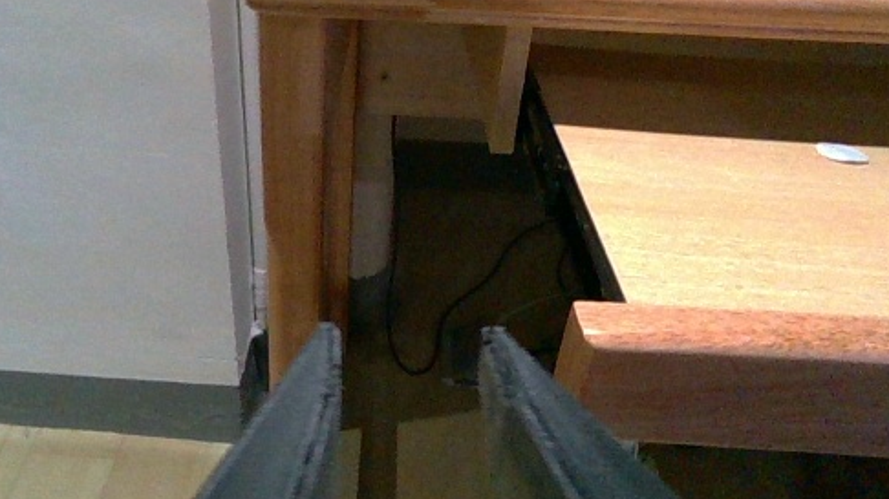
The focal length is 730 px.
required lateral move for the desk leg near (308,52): left
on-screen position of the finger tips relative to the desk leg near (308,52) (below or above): below
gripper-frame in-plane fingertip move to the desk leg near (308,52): 2.6 cm to the left, 5.8 cm down
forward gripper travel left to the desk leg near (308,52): 30.1 cm
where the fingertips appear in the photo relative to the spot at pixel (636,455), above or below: above
